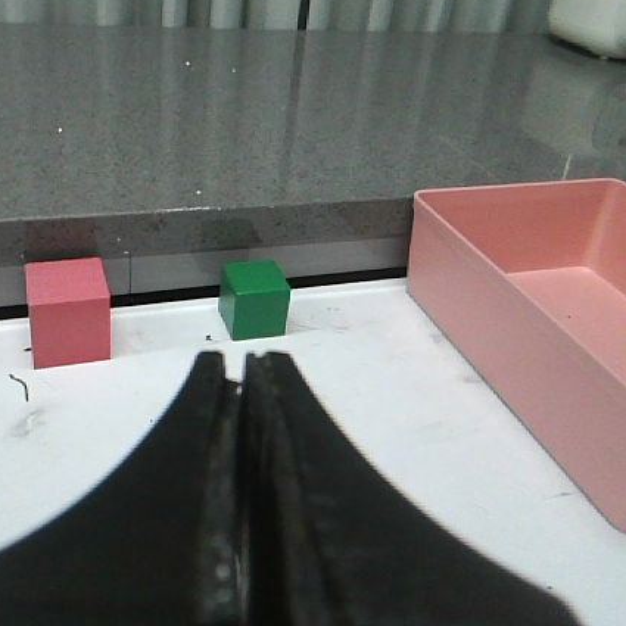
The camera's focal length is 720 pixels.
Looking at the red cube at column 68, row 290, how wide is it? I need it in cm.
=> 5.8 centimeters
